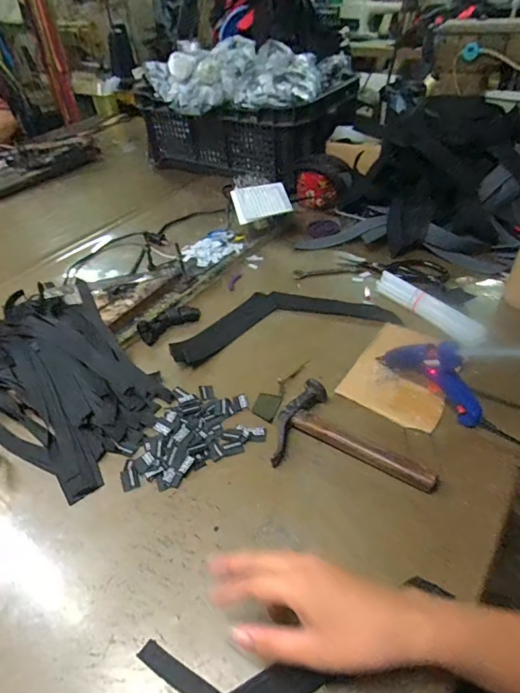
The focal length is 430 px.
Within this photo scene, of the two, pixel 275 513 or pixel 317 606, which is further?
pixel 275 513

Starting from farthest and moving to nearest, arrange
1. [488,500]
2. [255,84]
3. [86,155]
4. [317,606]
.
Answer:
[86,155] → [255,84] → [488,500] → [317,606]

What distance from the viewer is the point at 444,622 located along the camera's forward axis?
0.307m

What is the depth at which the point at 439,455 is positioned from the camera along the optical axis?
1.628 feet

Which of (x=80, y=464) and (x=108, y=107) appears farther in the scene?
(x=108, y=107)

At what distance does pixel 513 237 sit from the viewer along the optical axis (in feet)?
2.674

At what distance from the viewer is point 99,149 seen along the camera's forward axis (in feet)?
4.543

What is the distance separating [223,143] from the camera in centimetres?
109.2

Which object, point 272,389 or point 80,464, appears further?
point 272,389

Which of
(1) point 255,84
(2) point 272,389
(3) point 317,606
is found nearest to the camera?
(3) point 317,606

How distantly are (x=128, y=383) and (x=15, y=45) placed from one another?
2.067 meters

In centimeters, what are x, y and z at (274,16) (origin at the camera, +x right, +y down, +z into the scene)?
(4.4, -98.2, 128.3)

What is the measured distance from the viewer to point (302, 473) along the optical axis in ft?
1.635

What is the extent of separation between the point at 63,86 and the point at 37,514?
2.137 metres

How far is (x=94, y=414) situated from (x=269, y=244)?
48.9cm

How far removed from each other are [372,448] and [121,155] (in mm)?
1297

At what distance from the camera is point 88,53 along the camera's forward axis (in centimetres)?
221.1

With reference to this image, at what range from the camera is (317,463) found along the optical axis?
1.658ft

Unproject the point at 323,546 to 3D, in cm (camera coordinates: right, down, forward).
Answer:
(6.4, 20.4, 44.0)

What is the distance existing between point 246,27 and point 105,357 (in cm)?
114.7

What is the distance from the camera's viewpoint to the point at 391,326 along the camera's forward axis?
669 millimetres

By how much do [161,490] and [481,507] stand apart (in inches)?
13.55

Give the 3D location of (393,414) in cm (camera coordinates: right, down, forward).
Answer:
(17.0, 8.7, 55.1)
